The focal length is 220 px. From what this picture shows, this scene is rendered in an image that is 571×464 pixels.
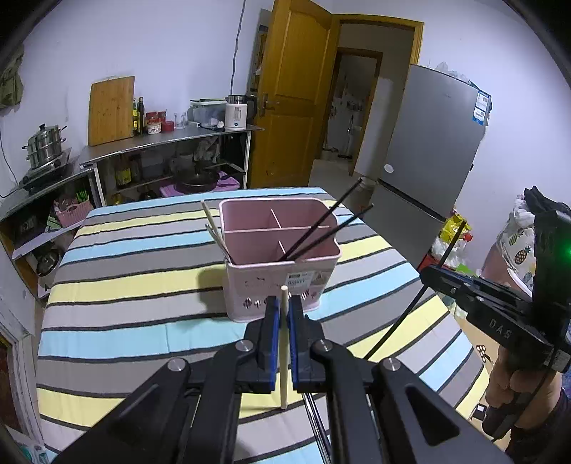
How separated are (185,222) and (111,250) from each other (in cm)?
17.7

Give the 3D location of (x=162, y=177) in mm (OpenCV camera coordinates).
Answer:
(-836, -473, 1318)

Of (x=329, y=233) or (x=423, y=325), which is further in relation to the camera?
(x=423, y=325)

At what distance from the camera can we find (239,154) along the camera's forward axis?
1.548m

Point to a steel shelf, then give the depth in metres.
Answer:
(171, 137), 1.020 metres

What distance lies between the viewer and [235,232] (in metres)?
0.256

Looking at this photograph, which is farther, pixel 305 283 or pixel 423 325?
pixel 423 325

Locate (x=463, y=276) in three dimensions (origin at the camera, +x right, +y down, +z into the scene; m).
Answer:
(0.168, 0.028, 0.152)

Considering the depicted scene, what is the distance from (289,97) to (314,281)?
1.705 m

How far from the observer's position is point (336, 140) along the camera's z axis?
3.555m

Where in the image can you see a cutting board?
(111,111)

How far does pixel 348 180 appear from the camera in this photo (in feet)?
9.414

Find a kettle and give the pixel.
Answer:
[237,112]

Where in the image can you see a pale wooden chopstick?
(284,343)

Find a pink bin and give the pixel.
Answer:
(282, 282)

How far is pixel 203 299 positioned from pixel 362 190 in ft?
8.760

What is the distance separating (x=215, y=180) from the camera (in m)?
1.388

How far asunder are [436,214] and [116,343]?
4.507 ft

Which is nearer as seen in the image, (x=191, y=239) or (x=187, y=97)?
(x=191, y=239)

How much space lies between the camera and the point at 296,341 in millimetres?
83

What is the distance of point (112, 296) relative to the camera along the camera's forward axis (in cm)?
27.0

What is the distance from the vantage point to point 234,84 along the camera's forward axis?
140.7 centimetres
